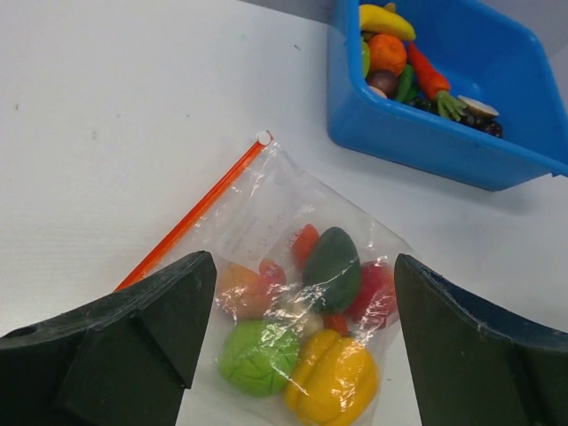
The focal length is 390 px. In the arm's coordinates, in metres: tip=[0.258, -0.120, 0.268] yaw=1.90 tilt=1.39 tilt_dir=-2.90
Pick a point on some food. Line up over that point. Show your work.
Food: at (332, 388)
Going straight down, the gripper lands at: (195, 352)
Gap right in the picture ≈ 0.105 m
Gap up in the picture ≈ -0.032 m
Picture right, in the arm's axes = (cos(yaw), sin(yaw)) = (cos(1.90), sin(1.90)) = (-0.323, 0.946)
Picture up, in the arm's axes = (-sin(yaw), cos(yaw)) = (-0.946, -0.323)
Move = gap right × picture right + gap up × picture up = 0.105 × (-0.323, 0.946) + (-0.032) × (-0.946, -0.323) = (-0.004, 0.110) m
Target = tip + move = (0.258, -0.120) + (-0.004, 0.110) = (0.254, -0.010) m
Length of the move = √((-0.004)² + 0.110²) = 0.110 m
Lined up before the move (within 0.02 m)? 0.110 ≥ 0.02, so no
